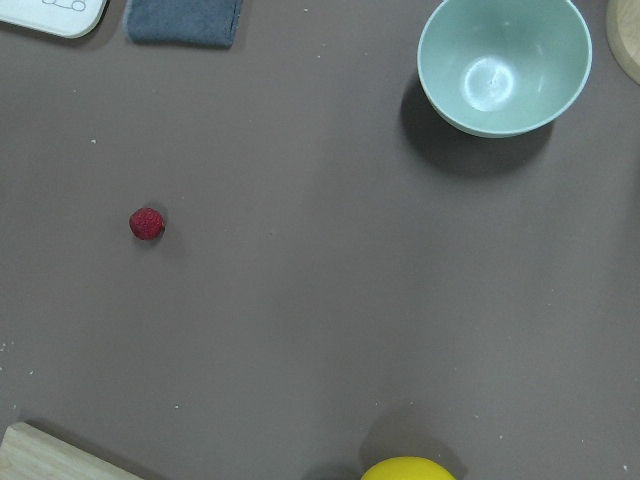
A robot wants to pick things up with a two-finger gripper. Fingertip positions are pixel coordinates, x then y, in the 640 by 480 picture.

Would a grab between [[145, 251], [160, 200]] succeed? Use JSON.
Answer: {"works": true}

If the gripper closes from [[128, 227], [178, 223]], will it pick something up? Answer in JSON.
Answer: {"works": true}

